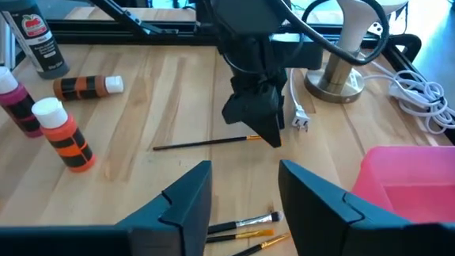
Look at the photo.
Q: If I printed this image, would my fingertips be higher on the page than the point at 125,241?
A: yes
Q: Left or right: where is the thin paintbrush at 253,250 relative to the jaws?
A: right
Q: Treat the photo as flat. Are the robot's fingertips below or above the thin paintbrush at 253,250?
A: above
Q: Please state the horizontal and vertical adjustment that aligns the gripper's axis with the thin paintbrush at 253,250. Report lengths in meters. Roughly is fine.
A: right: 0.02 meters, down: 0.15 meters
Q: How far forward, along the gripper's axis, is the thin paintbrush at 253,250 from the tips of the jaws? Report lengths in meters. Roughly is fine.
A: 0.11 meters
